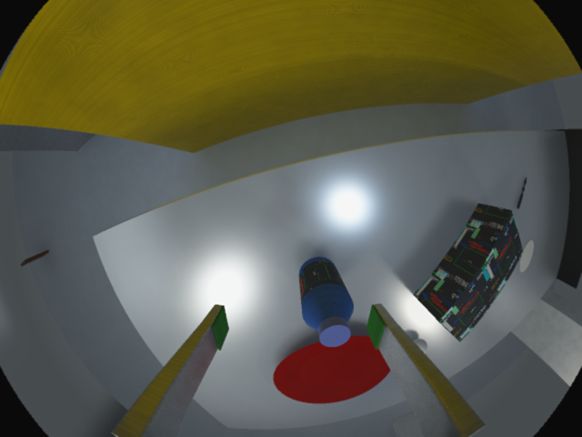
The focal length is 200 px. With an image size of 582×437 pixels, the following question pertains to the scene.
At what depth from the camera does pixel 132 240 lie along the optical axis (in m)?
0.29

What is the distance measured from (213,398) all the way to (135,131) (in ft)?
2.59

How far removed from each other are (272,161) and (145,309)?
80.8 centimetres

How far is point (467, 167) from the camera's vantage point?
0.26 metres

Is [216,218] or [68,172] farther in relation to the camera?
[68,172]

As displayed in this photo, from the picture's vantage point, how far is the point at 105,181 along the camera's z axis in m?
0.94

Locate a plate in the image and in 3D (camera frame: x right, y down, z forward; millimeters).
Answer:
(331,371), at (86, 326, 340)

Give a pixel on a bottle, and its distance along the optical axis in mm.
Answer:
[326, 300], 191 mm

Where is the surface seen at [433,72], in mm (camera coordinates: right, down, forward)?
(502, -515, 457)

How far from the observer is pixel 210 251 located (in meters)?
0.29

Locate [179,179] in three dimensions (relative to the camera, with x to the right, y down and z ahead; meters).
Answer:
(-0.593, -0.206, 0.956)

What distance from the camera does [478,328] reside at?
0.34 m

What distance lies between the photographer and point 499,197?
27.3 cm

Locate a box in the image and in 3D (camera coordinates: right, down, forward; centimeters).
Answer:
(473,270), at (28.5, 8.2, 21.9)

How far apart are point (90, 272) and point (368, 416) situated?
3282 mm

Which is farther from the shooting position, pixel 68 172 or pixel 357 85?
pixel 68 172

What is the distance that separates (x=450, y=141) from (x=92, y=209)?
6.173 ft

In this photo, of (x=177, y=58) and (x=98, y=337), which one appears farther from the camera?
(x=98, y=337)

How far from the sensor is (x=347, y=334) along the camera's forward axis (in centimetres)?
16.5

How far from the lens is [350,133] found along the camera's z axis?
918mm
